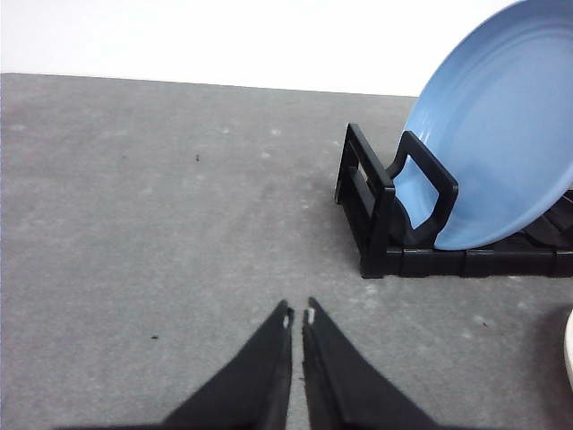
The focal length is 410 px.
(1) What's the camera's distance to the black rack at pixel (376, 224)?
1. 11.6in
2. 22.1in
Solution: 1. 11.6in
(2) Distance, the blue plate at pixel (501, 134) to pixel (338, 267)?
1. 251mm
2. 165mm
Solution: 2. 165mm
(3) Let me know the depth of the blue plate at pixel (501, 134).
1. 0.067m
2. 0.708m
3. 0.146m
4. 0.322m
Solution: 4. 0.322m
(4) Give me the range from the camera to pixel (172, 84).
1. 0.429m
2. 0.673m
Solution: 2. 0.673m
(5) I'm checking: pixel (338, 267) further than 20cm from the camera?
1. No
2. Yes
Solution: 2. Yes
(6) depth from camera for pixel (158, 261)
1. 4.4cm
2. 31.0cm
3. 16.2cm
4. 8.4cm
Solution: 2. 31.0cm
